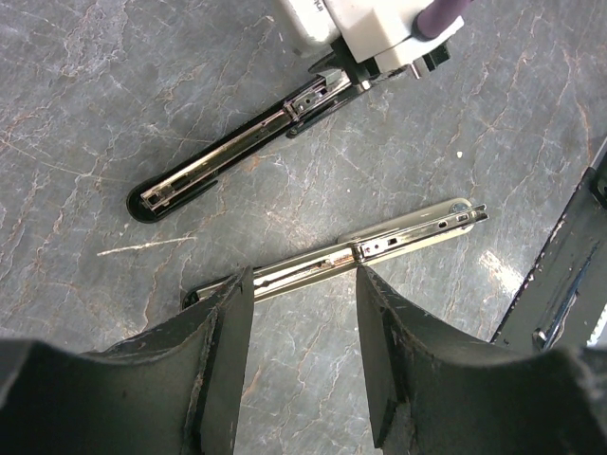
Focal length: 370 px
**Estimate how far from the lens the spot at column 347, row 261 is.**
30.8 centimeters

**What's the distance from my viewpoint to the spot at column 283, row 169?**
31.7 centimeters

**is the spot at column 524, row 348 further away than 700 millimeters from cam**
no

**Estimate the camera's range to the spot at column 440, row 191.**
37.3 centimeters

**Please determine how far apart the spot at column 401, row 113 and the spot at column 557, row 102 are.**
22.6 centimeters

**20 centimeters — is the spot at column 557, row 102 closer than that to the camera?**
no

